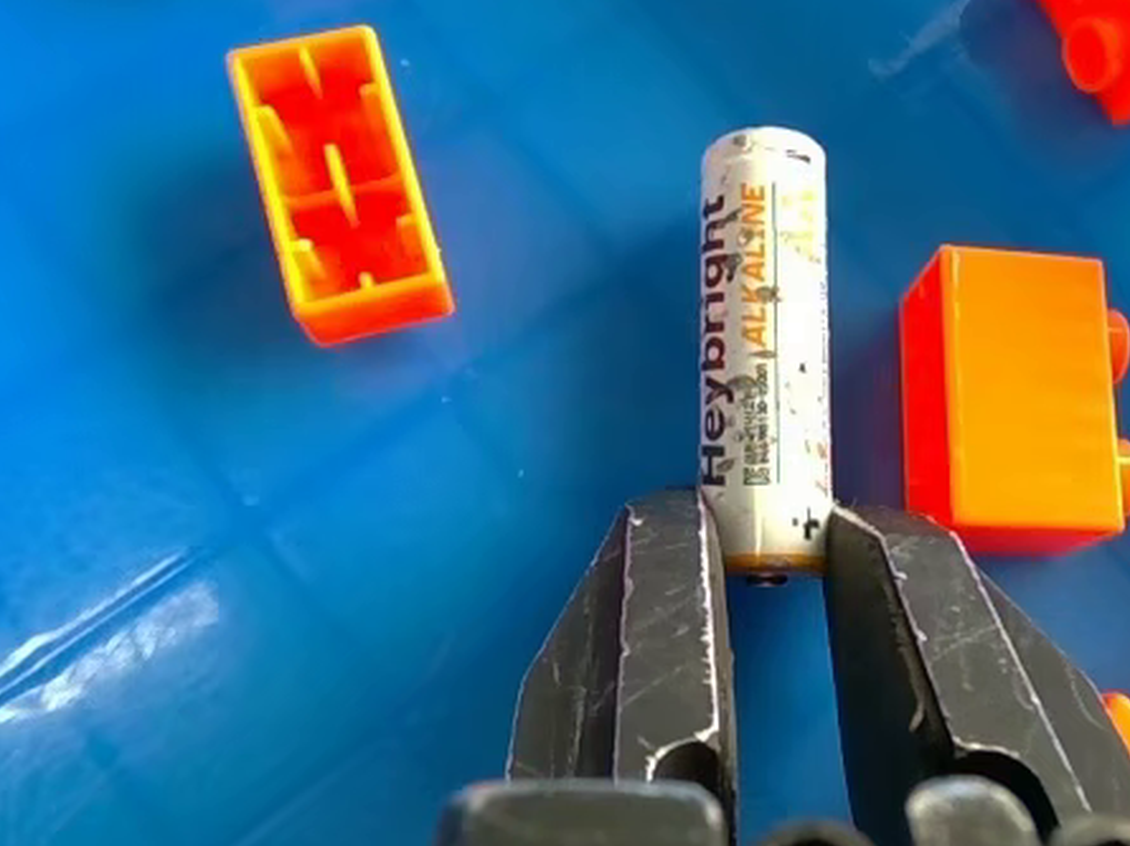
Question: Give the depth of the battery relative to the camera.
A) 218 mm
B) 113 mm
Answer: B)

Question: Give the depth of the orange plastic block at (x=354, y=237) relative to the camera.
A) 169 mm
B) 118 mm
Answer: B)

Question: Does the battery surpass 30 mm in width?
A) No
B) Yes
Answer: A)

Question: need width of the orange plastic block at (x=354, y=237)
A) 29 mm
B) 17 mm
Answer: B)

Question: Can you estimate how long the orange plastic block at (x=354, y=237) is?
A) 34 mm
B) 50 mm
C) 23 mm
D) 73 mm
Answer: A)

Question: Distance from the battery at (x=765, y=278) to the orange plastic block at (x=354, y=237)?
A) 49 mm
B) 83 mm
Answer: A)

